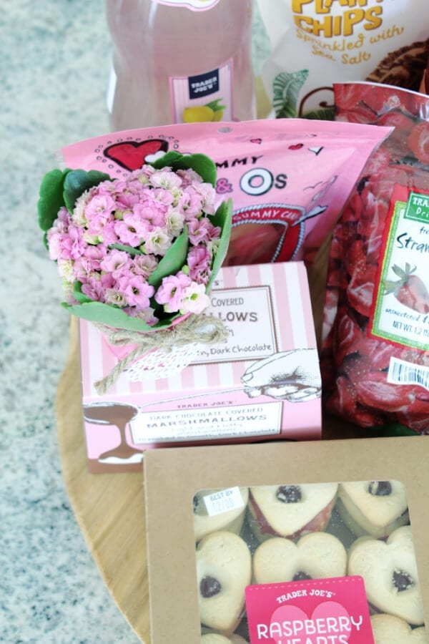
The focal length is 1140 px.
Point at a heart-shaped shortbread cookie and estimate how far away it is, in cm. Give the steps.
Position in the image: (222, 579)
Edge pixels: (221, 630), (224, 531)
Apparent size = sqrt((224 - 221)^2 + (630 - 531)^2) = 99 px
Actual size ≈ 5.2 cm
Distance = focal length * actual size / apparent size = 1140 * 5.2 / 99 = 59.9 cm
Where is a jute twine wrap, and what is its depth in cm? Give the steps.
Position in the image: (159, 341)
Edge pixels: (94, 384), (222, 323)
Apparent size = sqrt((222 - 94)^2 + (384 - 323)^2) = 142 px
Actual size ≈ 7.1 cm
Distance = focal length * actual size / apparent size = 1140 * 7.1 / 142 = 57.0 cm
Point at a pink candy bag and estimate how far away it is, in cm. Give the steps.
Position in the image: (255, 176)
Edge pixels: (66, 147), (352, 187)
Apparent size = sqrt((352 - 66)^2 + (187 - 147)^2) = 289 px
Actual size ≈ 16.1 cm
Distance = focal length * actual size / apparent size = 1140 * 16.1 / 289 = 63.5 cm
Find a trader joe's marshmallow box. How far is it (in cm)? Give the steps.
Position in the image: (214, 376)
Edge pixels: (86, 438), (313, 328)
Apparent size = sqrt((313 - 86)^2 + (438 - 328)^2) = 252 px
Actual size ≈ 13.6 cm
Distance = focal length * actual size / apparent size = 1140 * 13.6 / 252 = 61.5 cm
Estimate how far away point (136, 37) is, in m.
0.66
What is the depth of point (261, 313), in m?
0.62
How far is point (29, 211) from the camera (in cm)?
80.8
